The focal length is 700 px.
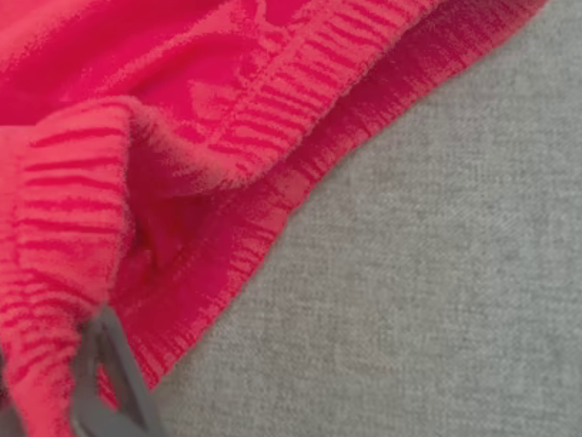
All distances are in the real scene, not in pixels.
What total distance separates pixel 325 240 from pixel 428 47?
5.8 centimetres

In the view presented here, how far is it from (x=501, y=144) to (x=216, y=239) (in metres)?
0.070

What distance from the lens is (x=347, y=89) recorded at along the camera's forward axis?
17.0cm

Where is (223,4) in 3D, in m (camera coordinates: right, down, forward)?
(-0.018, -0.054, 0.187)

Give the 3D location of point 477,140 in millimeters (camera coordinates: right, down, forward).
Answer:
(42, -17, 186)

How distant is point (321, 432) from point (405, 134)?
77mm

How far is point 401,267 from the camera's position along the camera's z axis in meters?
0.168

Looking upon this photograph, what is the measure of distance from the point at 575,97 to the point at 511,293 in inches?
2.17

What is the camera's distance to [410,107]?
19.1 cm

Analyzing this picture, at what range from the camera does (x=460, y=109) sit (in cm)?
19.1

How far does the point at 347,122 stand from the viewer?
0.186 m

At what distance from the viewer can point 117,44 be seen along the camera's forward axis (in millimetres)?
178

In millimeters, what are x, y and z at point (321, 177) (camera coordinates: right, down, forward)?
(7, -9, 180)

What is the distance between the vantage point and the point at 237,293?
16.6 cm

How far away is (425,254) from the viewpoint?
0.560 ft

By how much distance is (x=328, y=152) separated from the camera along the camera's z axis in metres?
0.182
